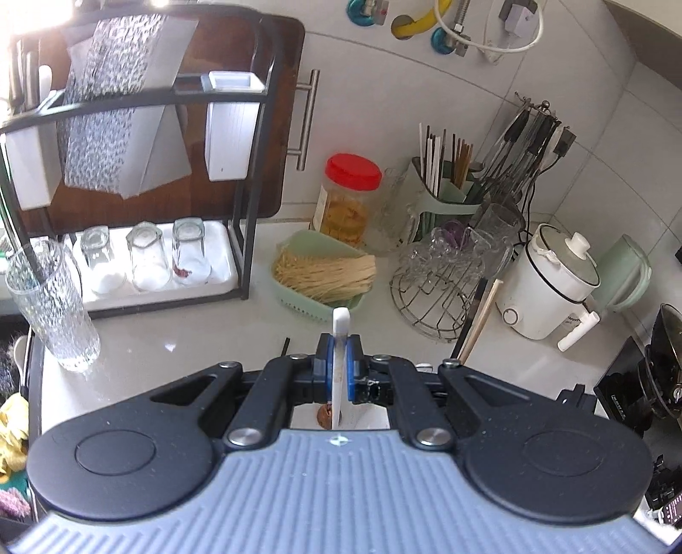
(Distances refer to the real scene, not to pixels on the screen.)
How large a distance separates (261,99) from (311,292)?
260 mm

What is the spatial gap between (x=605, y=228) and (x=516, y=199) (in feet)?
1.773

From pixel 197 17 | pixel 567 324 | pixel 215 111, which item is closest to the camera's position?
pixel 197 17

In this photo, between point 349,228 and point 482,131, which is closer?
point 349,228

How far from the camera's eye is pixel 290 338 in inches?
16.77

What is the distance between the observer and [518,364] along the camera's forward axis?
50.6cm

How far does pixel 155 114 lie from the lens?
0.746 feet

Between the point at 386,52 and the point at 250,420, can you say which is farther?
the point at 386,52

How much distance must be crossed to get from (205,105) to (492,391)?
0.327 meters

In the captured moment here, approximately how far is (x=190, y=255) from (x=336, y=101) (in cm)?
31.6

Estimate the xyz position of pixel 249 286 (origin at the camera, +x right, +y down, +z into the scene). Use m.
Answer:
(-0.136, 0.027, 0.468)

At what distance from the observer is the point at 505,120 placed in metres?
0.599

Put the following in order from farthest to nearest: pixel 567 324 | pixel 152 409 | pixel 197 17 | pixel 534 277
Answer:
1. pixel 567 324
2. pixel 534 277
3. pixel 197 17
4. pixel 152 409

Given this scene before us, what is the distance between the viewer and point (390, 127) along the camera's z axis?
20.48 inches

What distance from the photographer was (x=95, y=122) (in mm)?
199

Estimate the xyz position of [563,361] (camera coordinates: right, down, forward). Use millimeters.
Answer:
(479, 200, 543)

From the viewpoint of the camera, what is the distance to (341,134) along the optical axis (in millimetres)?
496

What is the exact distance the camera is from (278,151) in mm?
411

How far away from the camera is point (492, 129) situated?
23.96 inches

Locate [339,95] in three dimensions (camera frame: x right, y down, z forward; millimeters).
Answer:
(-1, -267, 443)

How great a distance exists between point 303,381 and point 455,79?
1.933 feet

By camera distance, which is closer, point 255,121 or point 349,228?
point 255,121

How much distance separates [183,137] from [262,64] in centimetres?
13.2
